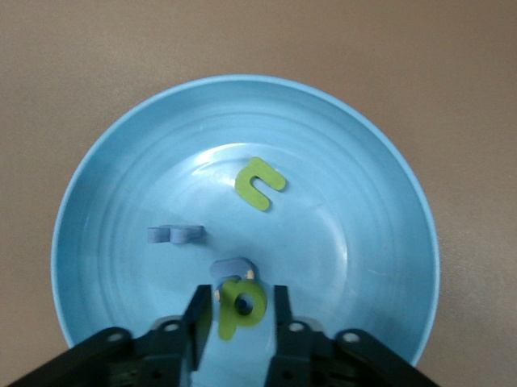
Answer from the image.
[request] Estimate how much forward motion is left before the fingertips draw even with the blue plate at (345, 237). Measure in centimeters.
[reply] 1.3 cm.
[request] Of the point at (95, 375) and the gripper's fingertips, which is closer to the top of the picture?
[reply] The gripper's fingertips are nearer the top of the picture than the point at (95, 375).
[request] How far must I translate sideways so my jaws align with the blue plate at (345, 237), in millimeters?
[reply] I'd say 57 mm right.
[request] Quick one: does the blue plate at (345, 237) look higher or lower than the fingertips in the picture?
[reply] In the picture, the blue plate at (345, 237) appears higher than the fingertips.
